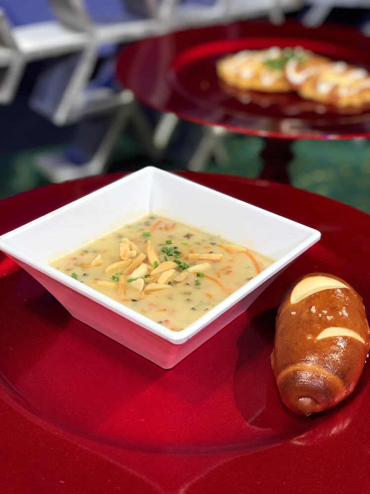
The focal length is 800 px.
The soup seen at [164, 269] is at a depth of 39.4 cm.
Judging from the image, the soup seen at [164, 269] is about 11.0 cm long.
